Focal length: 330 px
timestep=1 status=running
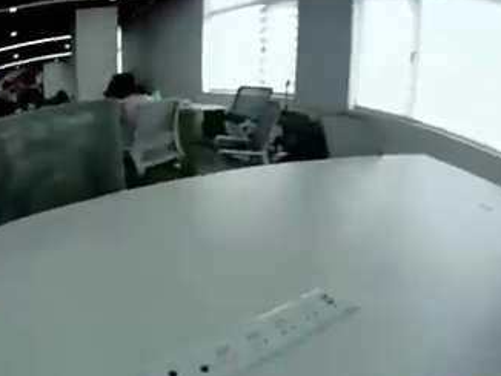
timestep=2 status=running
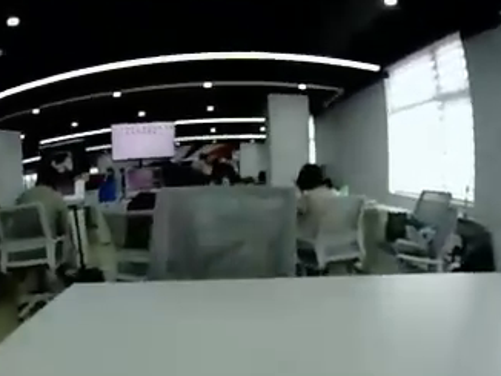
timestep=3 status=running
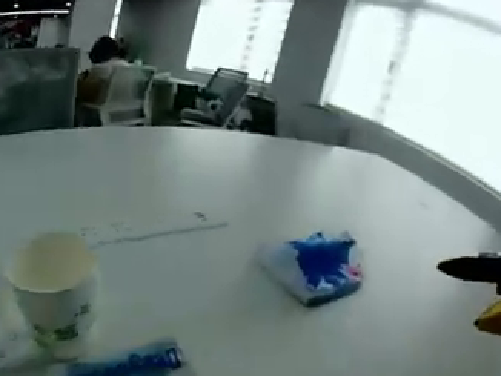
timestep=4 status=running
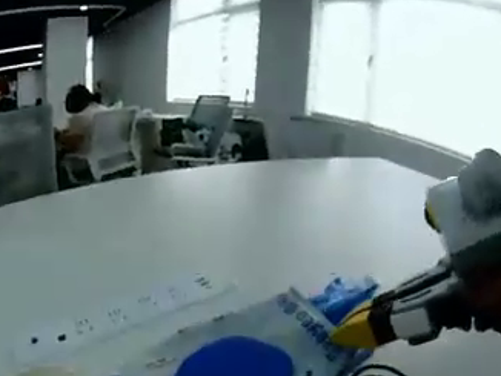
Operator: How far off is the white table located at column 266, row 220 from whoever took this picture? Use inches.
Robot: 23.9
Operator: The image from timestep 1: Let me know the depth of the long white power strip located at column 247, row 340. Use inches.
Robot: 13.0
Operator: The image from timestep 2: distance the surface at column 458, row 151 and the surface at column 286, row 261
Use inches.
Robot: 104.4
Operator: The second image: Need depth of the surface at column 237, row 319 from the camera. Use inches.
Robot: 21.3
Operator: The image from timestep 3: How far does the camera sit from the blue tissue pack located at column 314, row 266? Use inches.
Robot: 15.2
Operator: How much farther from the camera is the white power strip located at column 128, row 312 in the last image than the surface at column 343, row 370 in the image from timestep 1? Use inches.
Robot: 2.3
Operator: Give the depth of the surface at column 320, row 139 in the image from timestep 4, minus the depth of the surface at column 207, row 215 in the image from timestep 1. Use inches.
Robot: 76.5
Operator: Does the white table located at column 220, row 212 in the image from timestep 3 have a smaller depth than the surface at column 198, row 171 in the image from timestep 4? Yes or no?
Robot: yes
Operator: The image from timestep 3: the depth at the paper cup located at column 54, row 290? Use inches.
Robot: 6.9
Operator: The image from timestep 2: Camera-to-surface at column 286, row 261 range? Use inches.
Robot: 36.3
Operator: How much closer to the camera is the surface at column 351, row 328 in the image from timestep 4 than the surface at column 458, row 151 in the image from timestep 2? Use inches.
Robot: 95.7
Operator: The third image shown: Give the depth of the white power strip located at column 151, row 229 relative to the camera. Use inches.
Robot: 16.0
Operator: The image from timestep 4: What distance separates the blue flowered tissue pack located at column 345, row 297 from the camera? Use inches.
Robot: 14.1
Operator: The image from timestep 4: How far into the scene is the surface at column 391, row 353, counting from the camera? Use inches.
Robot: 11.7
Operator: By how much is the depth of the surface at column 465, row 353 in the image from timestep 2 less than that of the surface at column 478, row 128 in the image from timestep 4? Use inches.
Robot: 50.4
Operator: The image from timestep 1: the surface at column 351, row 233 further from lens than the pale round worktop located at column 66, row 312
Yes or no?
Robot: yes
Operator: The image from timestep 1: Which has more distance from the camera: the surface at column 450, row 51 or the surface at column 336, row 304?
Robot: surface at column 450, row 51
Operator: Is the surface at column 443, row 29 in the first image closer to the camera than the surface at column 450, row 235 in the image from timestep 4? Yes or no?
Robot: no
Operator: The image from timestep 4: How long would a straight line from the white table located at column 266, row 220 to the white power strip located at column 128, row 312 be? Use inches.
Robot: 12.9
